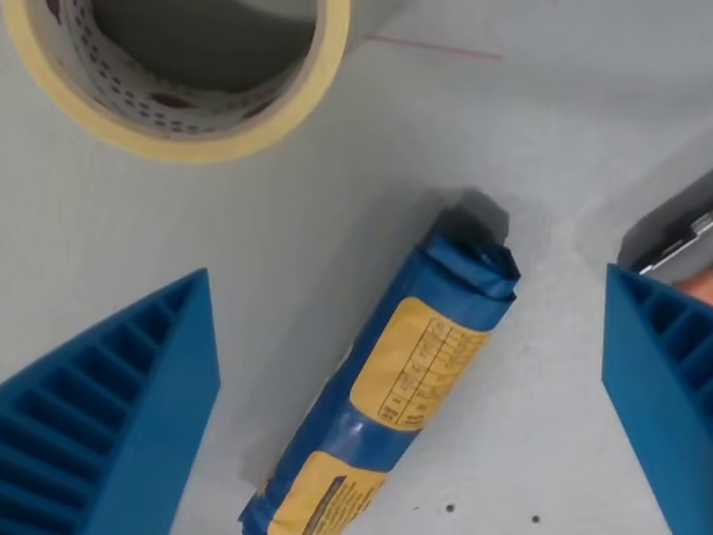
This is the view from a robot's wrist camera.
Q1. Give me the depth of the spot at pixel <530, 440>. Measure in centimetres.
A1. 38.7

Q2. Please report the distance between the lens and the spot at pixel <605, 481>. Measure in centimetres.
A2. 39.4

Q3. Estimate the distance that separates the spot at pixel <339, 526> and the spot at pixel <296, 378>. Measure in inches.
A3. 2.3

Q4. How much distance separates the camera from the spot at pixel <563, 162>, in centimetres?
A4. 33.8

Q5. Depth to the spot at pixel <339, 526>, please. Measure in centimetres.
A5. 37.7

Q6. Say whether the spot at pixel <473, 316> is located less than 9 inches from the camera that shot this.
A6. No.

